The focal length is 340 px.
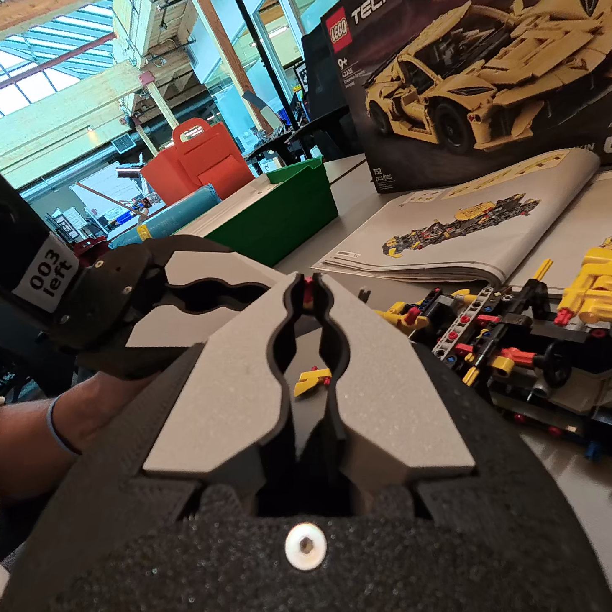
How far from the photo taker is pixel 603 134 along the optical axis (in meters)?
0.323

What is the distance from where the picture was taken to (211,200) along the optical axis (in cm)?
106.3

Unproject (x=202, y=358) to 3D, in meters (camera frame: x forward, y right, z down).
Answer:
(0.090, -0.028, 0.014)

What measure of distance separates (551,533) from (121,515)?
7.1cm

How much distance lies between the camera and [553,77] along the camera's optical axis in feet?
1.069

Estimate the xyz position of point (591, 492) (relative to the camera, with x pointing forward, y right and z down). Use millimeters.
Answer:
(143, 124, 81)

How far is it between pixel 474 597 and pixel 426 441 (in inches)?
1.06

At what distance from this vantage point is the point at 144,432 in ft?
0.233

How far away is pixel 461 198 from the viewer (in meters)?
0.414

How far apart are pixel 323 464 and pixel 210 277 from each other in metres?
0.137

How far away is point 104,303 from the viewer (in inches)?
7.60

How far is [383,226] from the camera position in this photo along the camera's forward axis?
0.475 metres

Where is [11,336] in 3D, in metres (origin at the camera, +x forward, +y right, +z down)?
(1.107, -0.956, 0.096)

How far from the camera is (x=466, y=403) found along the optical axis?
0.250 feet

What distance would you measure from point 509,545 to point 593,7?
42.1 centimetres

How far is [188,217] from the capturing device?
1.058 meters

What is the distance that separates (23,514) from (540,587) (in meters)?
0.501

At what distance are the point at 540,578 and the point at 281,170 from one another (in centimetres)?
71.4
